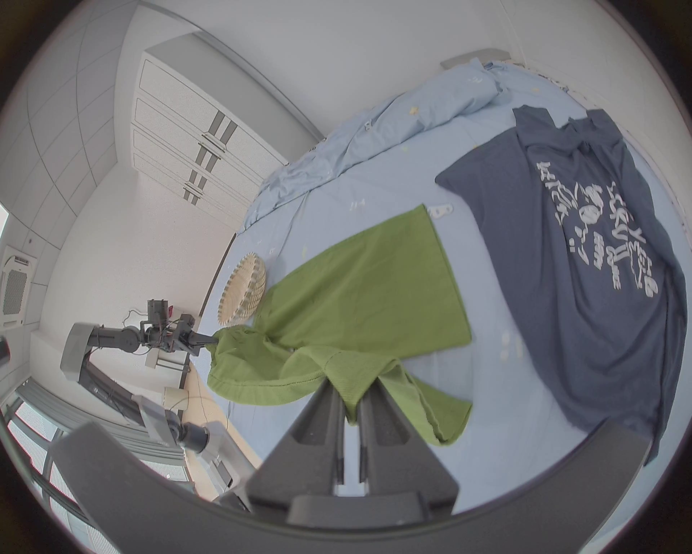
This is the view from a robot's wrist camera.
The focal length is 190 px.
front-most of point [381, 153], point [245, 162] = point [381, 153]
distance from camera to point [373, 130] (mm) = 529
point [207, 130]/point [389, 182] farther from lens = point [207, 130]
